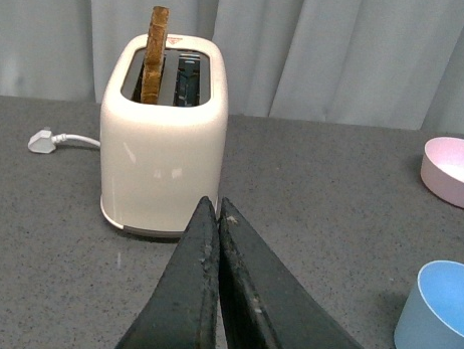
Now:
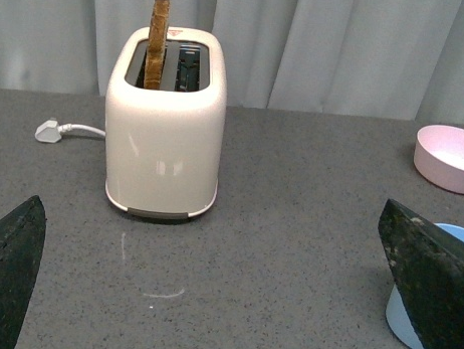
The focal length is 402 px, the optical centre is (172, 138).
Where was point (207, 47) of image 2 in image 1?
[207, 57]
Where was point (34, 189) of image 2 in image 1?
[26, 204]
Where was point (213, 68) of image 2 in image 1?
[214, 80]
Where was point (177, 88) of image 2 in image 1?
[176, 99]
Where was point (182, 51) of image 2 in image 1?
[181, 60]
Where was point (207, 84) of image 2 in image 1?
[207, 98]
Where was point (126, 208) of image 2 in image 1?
[121, 226]
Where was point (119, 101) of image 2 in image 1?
[114, 115]
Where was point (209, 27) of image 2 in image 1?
[210, 33]
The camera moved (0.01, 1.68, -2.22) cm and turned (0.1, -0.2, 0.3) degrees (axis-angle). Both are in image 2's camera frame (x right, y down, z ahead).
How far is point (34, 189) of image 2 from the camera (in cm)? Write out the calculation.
Same point in image 1: (26, 204)
Lens distortion: small
With the camera's turn undone = (26, 204) rotated by (-0.1, 0.2, -0.3) degrees = (28, 205)
Disparity in y = 205 - 189 = 16 px
Pixels from centre = 205 - 138 = 67 px
Depth = (focal length * move down - pixels from centre * move ahead) / disparity = (402 * 1.68 - 67 * (-2.22)) / 16 = (675.36 - (-148.74)) / 16 = 824.1 / 16 = 51.5 cm
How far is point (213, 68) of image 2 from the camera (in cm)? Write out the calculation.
Same point in image 1: (214, 80)
Lens distortion: small
With the camera's turn undone = (214, 80) rotated by (-0.1, 0.2, -0.3) degrees = (215, 80)
Disparity in y = 80 - 68 = 12 px
Pixels from centre = 80 - 138 = -58 px
Depth = (focal length * move down - pixels from centre * move ahead) / disparity = (402 * 1.68 - (-58) * (-2.22)) / 12 = (675.36 - 128.76) / 12 = 546.6 / 12 = 45.6 cm
